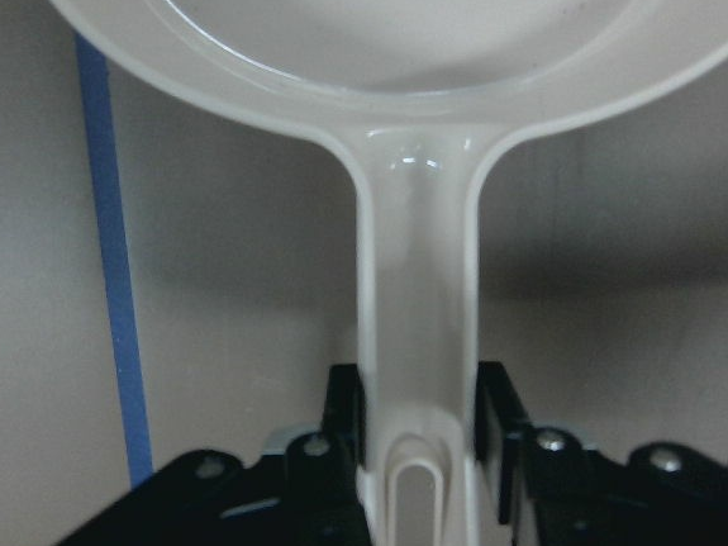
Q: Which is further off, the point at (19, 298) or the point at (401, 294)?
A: It's the point at (19, 298).
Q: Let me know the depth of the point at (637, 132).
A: I'd estimate 203 mm.
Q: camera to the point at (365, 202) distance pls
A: It's about 154 mm away.
